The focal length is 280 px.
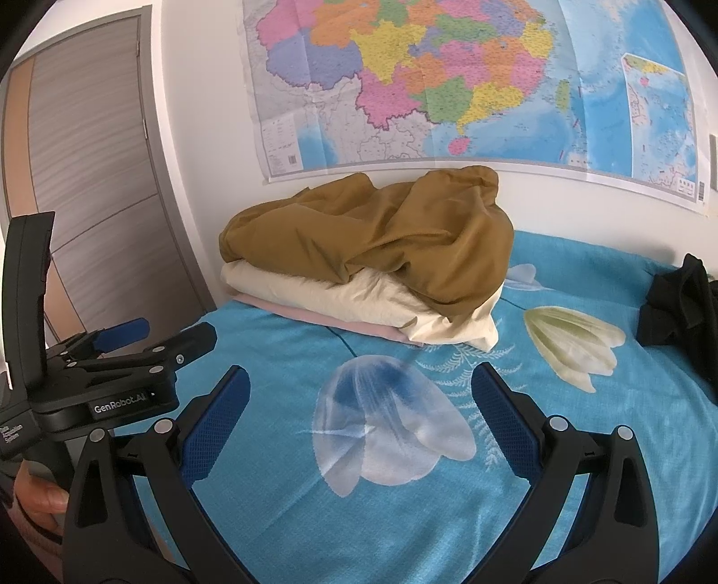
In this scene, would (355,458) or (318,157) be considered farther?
(318,157)

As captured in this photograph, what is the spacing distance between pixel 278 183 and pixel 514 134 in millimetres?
526

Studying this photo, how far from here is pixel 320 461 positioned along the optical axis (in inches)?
6.79

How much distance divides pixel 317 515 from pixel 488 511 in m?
0.107

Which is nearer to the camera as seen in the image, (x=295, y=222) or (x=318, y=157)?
(x=295, y=222)

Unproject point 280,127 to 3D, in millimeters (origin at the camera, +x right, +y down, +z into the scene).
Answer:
(-169, -369, 514)

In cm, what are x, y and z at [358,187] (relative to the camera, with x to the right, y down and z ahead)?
(0.2, -16.0, 38.8)

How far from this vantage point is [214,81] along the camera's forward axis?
541 millimetres

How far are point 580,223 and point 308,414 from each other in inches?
16.34

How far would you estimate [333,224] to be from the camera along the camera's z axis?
255mm

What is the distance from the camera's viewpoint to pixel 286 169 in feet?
1.879

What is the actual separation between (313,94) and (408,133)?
0.704ft

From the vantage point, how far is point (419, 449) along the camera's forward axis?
17.0 centimetres

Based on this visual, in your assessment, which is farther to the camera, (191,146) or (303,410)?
(191,146)

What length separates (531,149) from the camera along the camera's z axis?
0.280m

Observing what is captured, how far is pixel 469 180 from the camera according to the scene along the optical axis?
307mm

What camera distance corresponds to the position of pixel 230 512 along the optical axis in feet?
0.438
